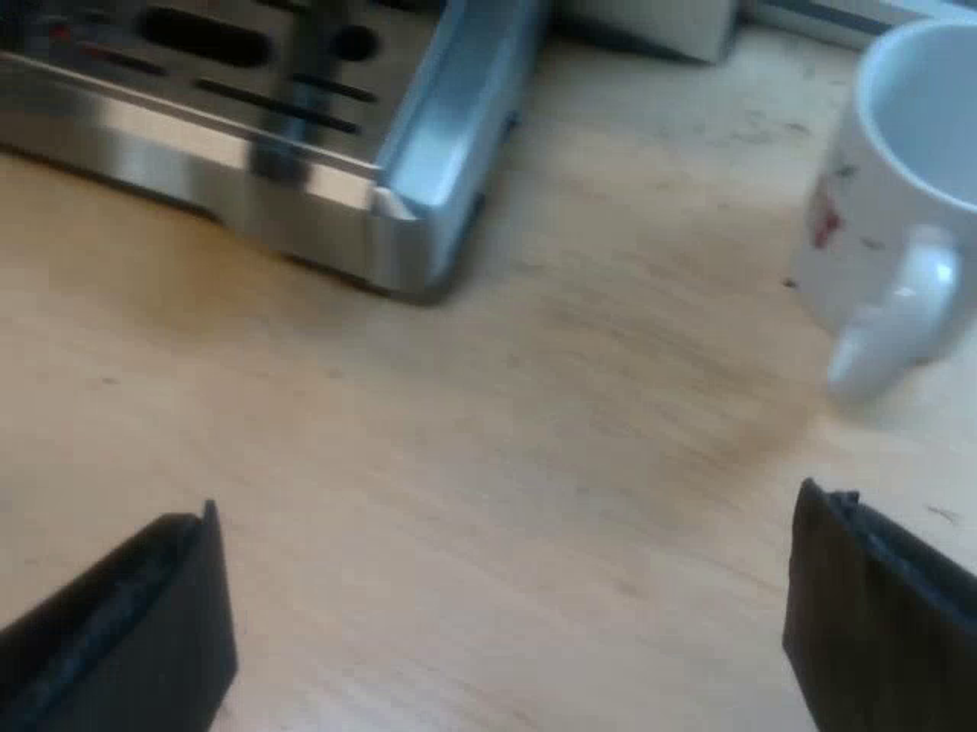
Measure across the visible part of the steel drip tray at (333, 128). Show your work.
Actual span ≈ 18.0 cm
Opposite edges: (11, 147), (496, 147)
Span in pixels = 496 - 11 = 485 px
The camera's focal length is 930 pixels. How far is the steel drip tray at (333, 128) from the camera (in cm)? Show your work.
Distance from the camera = focal length * actual span / span in pixels = 930 * 18.0 / 485 = 34.5 cm
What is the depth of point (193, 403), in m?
0.347
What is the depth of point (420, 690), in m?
0.308
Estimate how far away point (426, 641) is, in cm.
31.4
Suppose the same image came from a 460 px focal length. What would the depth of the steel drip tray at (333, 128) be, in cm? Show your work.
Distance from the camera = focal length * actual span / span in pixels = 460 * 18.0 / 485 = 17.1 cm
